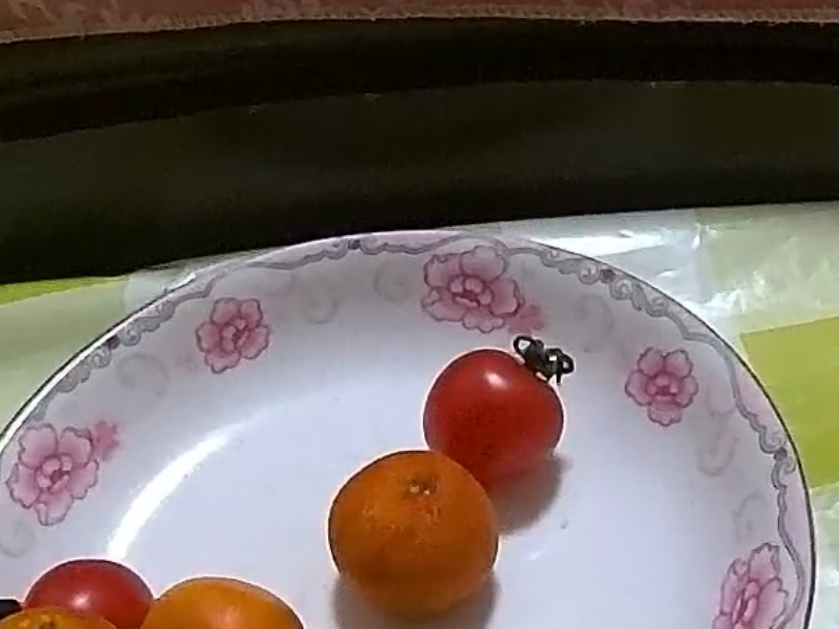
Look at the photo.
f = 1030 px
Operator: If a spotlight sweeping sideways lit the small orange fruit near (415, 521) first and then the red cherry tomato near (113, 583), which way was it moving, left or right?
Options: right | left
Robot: left
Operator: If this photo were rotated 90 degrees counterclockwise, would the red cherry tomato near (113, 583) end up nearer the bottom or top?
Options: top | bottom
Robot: bottom
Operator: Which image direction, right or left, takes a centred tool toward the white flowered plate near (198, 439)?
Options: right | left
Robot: left
